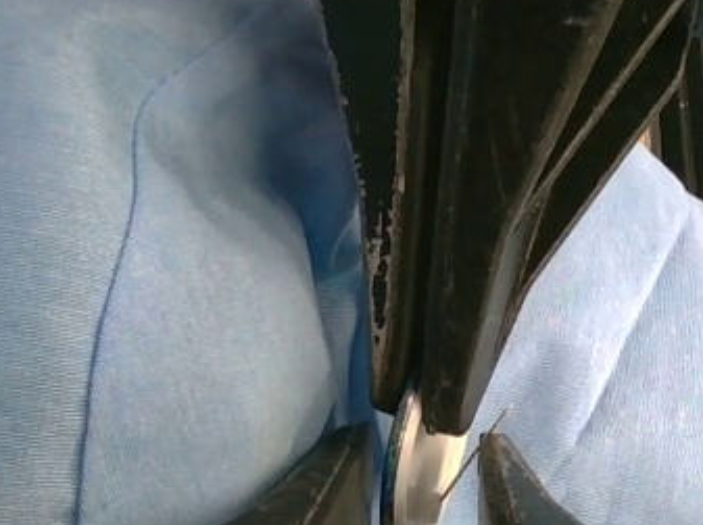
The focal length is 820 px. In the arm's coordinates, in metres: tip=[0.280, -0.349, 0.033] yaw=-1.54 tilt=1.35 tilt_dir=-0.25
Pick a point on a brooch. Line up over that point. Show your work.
Brooch: pixel (407, 503)
Where the gripper would land: (423, 445)
Gap right in the picture ≈ -0.008 m
Gap up in the picture ≈ -0.012 m
Picture right, in the arm's axes = (cos(yaw), sin(yaw)) = (cos(-1.54), sin(-1.54)) = (0.031, -1.000)
Picture up, in the arm's axes = (-sin(yaw), cos(yaw)) = (1.000, 0.031)
Move = gap right · picture right + gap up · picture up = -0.008 · (0.031, -1.000) + (-0.012) · (1.000, 0.031) = (-0.012, 0.008) m
New position = tip + move = (0.280, -0.349) + (-0.012, 0.008) = (0.268, -0.341) m
Length of the move = √((-0.012)² + 0.008²) = 0.014 m
Lined up before the move (within 0.02 m)? 0.014 < 0.02, so yes
